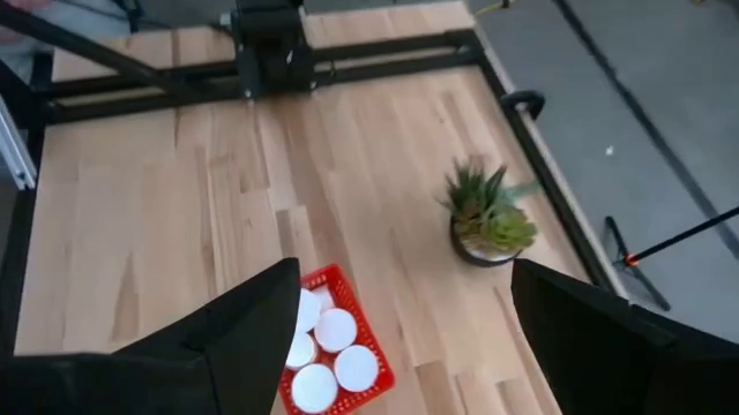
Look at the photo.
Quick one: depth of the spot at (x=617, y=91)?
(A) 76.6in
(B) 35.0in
A
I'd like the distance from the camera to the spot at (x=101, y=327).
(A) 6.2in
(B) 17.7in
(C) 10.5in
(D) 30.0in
B
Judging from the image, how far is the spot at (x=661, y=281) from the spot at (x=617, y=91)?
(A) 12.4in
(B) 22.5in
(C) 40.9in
C
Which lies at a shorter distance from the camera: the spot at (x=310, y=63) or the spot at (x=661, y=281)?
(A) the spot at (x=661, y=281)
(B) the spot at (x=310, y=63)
B
